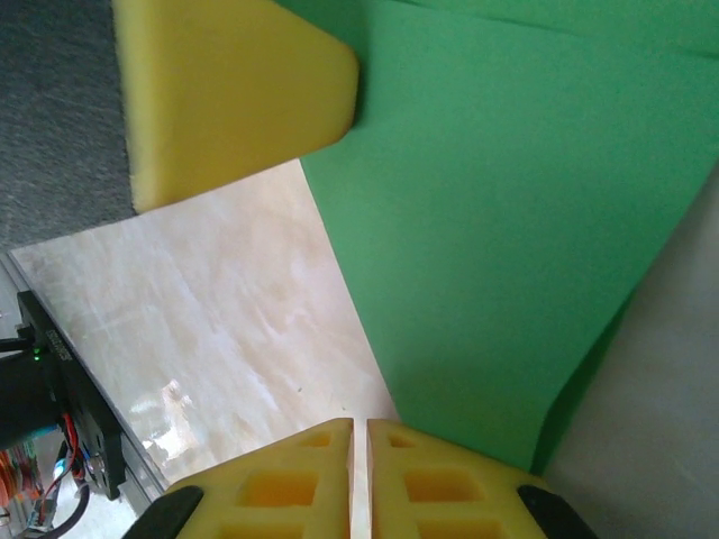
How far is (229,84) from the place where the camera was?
61mm

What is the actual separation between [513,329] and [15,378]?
0.351 meters

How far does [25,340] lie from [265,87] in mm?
389

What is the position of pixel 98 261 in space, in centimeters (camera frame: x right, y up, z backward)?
(-13.0, 0.7, -21.8)

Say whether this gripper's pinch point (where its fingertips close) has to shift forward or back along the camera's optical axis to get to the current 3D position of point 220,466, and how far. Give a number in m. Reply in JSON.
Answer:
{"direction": "back", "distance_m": 0.023}

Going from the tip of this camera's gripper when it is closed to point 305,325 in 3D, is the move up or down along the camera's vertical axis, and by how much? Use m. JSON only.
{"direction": "up", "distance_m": 0.023}

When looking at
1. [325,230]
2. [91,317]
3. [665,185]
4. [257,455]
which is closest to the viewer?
[665,185]

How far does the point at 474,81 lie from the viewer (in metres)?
0.064

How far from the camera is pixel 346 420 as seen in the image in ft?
0.287

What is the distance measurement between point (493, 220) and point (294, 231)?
50mm

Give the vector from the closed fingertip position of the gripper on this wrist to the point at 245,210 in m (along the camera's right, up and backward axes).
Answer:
(-0.030, 0.052, -0.022)

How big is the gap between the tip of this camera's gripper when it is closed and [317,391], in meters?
0.022

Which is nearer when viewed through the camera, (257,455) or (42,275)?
(257,455)

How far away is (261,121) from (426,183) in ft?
0.093

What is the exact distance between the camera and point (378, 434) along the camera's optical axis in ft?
0.266

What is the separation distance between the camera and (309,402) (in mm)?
114

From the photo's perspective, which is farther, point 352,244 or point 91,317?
point 91,317

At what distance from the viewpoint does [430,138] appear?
0.072 meters

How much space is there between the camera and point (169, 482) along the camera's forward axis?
0.218m

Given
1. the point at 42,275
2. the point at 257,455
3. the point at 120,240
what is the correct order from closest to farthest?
the point at 257,455, the point at 120,240, the point at 42,275

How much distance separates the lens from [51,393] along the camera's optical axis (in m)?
0.306

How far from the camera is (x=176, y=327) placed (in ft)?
0.542

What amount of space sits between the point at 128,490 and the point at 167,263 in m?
0.207

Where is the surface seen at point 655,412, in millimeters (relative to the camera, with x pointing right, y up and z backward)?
(39, -18, -58)

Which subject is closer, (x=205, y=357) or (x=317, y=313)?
(x=317, y=313)

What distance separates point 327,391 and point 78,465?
320mm

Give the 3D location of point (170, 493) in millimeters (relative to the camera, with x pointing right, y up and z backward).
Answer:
(-27, -32, -63)
